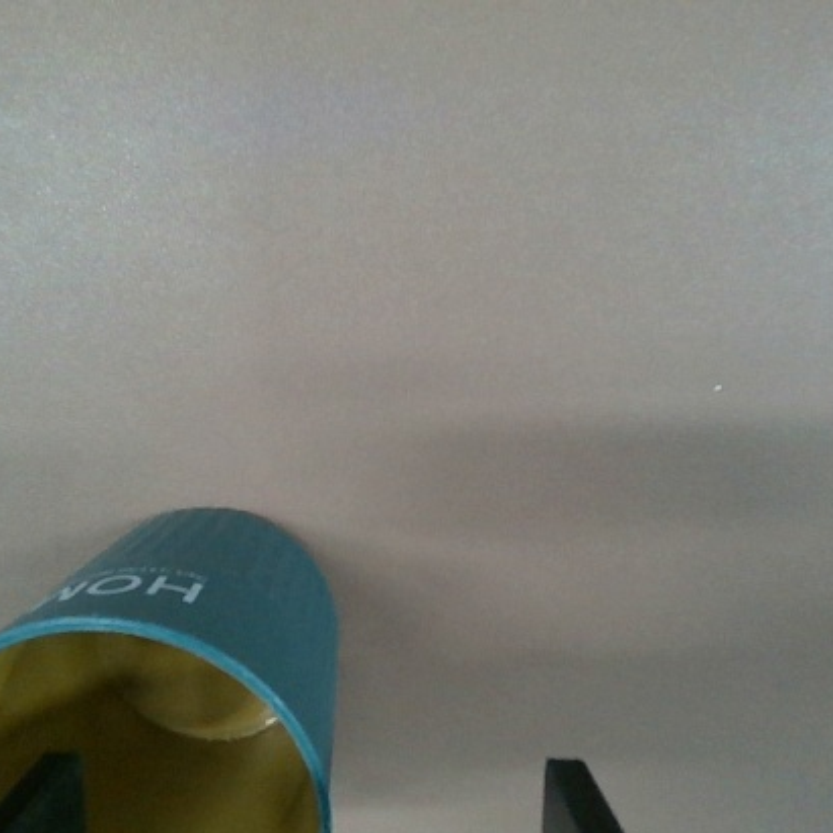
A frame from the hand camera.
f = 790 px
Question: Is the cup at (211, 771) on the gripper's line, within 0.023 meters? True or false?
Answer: False.

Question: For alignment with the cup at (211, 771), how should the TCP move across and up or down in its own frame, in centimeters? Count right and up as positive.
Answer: -3.5, -2.9

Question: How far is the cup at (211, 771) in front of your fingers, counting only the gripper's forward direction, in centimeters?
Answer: 6.1

